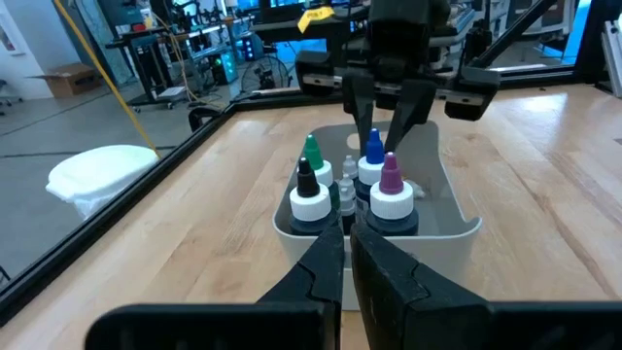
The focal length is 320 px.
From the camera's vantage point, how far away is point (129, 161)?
1.126m

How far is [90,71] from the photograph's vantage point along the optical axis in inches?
187.44

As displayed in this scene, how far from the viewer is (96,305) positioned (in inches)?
11.35

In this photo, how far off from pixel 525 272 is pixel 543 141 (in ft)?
0.864

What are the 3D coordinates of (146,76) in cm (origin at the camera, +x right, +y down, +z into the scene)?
(-192.0, -117.3, 359.1)

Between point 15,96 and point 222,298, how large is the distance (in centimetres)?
646.1

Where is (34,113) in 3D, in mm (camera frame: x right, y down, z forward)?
(-3910, -914, 4370)

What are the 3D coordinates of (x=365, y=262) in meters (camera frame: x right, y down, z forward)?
(0.014, 0.023, 0.084)

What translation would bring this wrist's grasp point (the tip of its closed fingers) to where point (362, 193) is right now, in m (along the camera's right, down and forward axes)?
(0.027, -0.007, 0.131)

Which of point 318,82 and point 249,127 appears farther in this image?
point 249,127

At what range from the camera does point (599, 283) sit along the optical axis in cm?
24.3

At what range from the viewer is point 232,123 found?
67.4 centimetres

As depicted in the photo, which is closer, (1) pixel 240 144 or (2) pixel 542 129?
(2) pixel 542 129

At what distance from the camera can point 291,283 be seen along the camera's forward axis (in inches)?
2.60

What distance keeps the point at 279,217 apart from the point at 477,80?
0.200 metres

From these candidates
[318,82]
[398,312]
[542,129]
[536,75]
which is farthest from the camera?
[536,75]

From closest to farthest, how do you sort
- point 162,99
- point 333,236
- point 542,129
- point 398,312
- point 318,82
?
point 398,312 < point 333,236 < point 318,82 < point 542,129 < point 162,99

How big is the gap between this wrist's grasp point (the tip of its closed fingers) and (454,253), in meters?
0.116

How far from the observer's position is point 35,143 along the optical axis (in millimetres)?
3229

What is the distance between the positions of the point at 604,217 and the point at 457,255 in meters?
0.220

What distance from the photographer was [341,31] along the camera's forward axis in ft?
3.301

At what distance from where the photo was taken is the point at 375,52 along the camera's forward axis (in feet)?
0.945

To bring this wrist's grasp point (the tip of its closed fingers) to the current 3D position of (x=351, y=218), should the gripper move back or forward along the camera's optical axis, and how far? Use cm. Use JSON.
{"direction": "forward", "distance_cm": 13.1}

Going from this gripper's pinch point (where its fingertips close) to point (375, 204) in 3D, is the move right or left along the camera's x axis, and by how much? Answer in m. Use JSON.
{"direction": "right", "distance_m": 0.029}

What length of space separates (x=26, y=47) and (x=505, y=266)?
6173 millimetres

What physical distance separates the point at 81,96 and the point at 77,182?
4.769 metres

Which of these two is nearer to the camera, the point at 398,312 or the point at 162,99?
the point at 398,312
